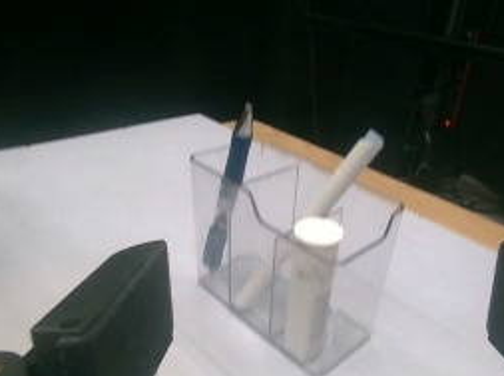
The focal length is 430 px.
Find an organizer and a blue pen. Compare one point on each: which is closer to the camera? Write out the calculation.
Organizer: at (283, 182), depth ≈ 29.2 cm
Blue pen: at (244, 132), depth ≈ 23.7 cm
Depths: 23.7 < 29.2
Closer: blue pen
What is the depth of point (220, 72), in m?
1.223
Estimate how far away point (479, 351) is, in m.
0.291
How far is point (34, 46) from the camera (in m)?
0.751
